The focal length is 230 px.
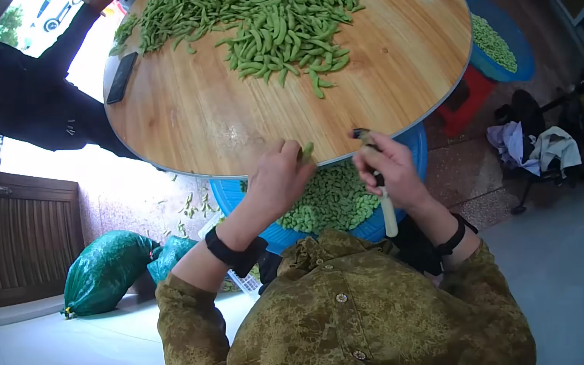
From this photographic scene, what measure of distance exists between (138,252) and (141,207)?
0.335 meters

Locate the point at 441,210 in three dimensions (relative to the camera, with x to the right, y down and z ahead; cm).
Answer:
(21.6, 3.8, 28.3)

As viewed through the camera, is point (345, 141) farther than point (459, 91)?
No

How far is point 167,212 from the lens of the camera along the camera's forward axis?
4.240ft

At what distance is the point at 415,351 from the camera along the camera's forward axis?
14.6cm

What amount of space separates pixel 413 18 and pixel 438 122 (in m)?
0.888

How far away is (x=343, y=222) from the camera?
46.0cm

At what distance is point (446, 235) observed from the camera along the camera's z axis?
0.286 meters

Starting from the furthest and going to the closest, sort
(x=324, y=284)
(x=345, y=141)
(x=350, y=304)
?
1. (x=345, y=141)
2. (x=324, y=284)
3. (x=350, y=304)

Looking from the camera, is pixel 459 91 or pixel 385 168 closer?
pixel 385 168

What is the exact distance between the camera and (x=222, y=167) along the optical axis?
0.405 m

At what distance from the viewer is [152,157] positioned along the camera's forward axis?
43.9 centimetres

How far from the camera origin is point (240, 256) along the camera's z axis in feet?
1.055

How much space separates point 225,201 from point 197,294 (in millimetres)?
191

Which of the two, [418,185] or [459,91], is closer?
[418,185]

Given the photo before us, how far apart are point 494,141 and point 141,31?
1600mm

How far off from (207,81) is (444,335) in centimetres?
55.3

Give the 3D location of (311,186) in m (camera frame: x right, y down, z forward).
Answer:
(0.044, 0.009, 0.516)

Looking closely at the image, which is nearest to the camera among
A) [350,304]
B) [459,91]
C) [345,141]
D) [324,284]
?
[350,304]

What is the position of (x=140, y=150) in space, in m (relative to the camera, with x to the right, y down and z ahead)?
(-0.346, -0.077, 0.448)

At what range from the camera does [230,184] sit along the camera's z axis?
1.451 feet

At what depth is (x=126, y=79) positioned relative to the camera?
480 mm

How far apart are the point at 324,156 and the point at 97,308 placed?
4.272ft
